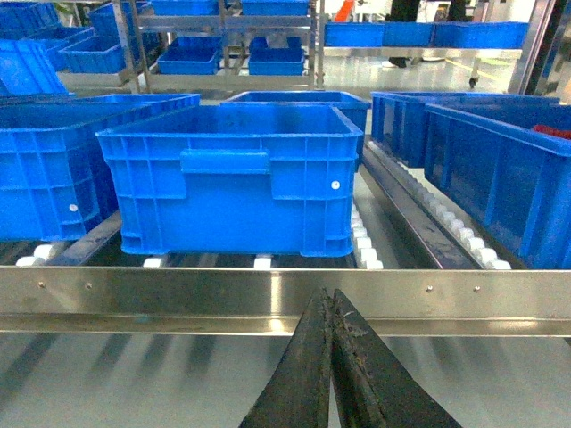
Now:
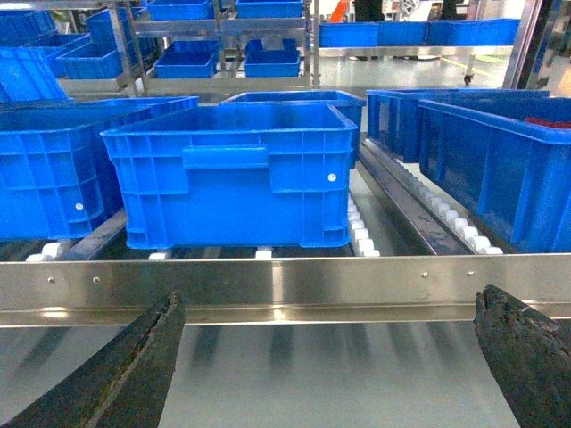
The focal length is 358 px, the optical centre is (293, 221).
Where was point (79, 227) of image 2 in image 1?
[73, 229]
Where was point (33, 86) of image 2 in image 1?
[33, 80]
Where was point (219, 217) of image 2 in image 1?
[217, 223]
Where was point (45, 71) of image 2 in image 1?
[46, 65]
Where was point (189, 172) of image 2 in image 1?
[187, 176]
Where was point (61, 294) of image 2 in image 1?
[52, 299]
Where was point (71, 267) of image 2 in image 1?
[63, 272]
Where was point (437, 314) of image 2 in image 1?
[441, 329]
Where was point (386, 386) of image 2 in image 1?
hidden
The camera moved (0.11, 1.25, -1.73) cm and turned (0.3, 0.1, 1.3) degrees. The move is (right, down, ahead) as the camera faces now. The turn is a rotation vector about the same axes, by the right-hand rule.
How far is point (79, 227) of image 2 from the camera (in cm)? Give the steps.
Match in image 1: (73, 229)
Lens distortion: small
Without the rotation = (73, 229) rotated by (-0.3, -0.1, -1.3) degrees = (72, 236)
Parallax in y = 236 - 227 = 9 px, too small to triangulate
Depth ≈ 52.8 cm
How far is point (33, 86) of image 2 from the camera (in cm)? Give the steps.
Match in image 1: (33, 80)
Lens distortion: small
Without the rotation = (33, 80) rotated by (-0.3, -0.1, -1.3) degrees = (29, 88)
Parallax in x = 29 - 33 = -4 px, too small to triangulate
Depth ≈ 106.7 cm
